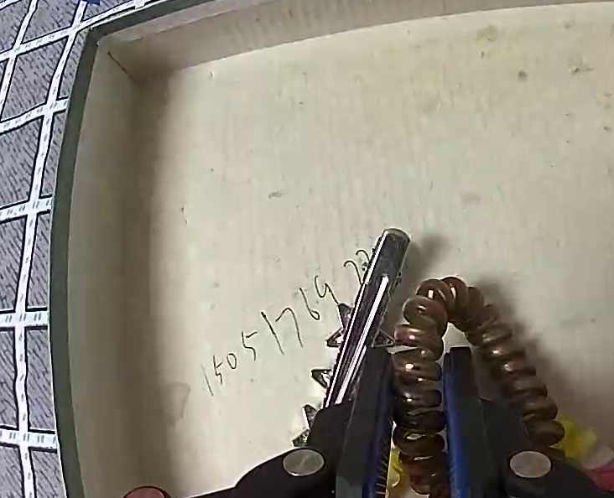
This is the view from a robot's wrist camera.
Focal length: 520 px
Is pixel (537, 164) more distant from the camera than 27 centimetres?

no

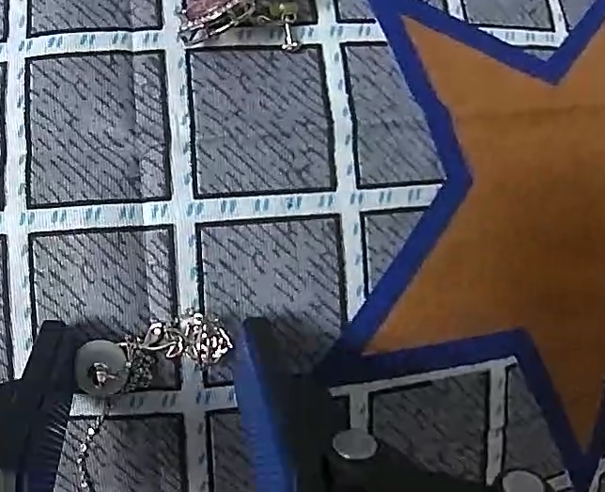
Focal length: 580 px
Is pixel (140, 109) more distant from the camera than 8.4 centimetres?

yes

